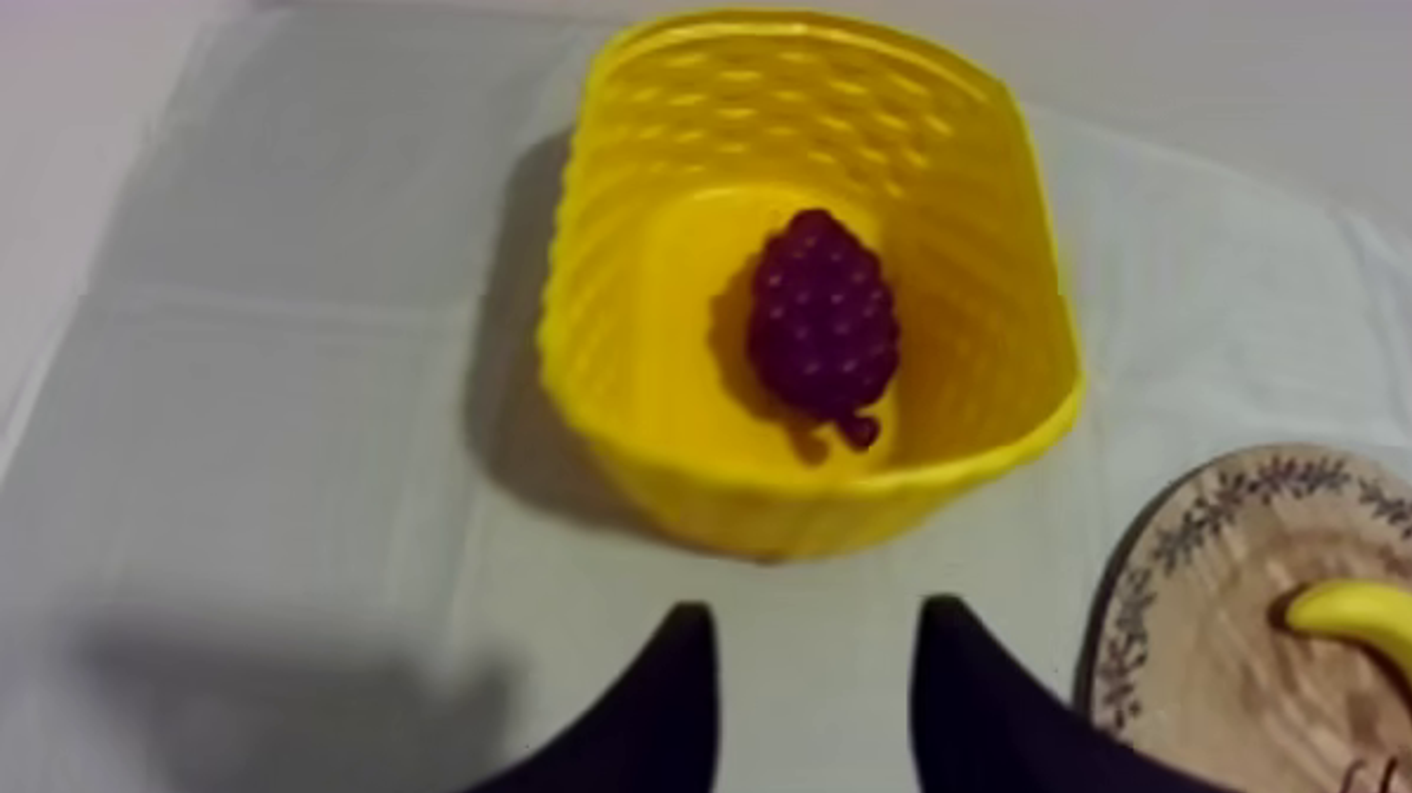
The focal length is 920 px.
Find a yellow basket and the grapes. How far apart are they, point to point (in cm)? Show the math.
Yellow basket: pixel (707, 501), depth ≈ 30.6 cm
Grapes: pixel (822, 315), depth ≈ 40.0 cm
Difference in the image plane ≈ 8.7 cm
Depth difference = 40.0 - 30.6 = 9.4 cm
Total distance = sqrt(difference in the image plane^2 + depth difference^2) = sqrt(8.7^2 + 9.4^2) = 12.8 cm
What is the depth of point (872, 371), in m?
0.408
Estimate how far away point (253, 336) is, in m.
0.396
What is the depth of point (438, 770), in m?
0.327
